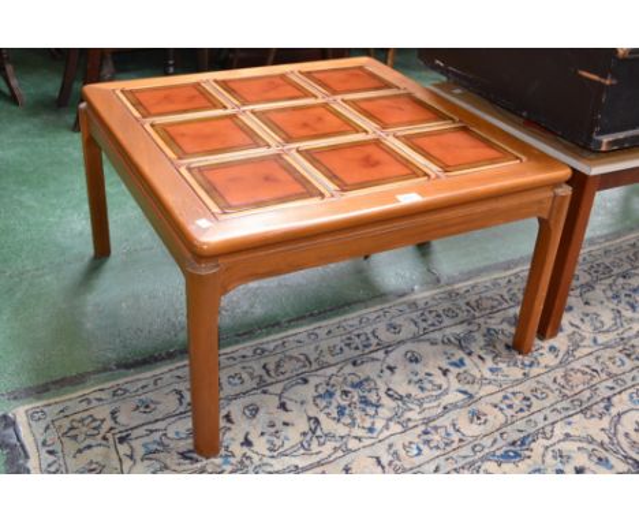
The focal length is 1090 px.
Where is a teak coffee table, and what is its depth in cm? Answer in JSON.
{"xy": [306, 181], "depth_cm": 215.0}
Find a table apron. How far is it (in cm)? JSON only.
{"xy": [384, 237], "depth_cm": 212.5}
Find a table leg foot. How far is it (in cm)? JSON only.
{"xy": [204, 358], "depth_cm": 205.0}
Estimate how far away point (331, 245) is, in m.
2.070
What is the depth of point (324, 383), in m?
2.397
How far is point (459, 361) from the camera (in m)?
2.498
